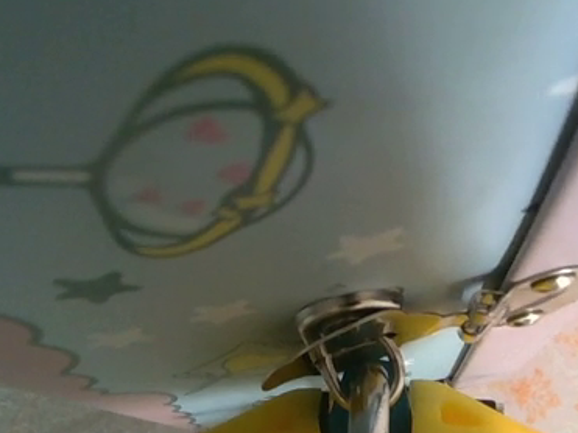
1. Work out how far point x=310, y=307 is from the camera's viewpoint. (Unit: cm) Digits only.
7.5
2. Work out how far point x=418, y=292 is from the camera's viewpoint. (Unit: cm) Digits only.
7.5
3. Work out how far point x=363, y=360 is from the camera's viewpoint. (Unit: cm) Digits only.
7.5
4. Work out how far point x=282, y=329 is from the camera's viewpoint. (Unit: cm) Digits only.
8.1
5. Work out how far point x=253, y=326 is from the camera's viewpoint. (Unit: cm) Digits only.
7.9
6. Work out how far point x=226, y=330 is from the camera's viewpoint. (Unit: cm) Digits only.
7.9
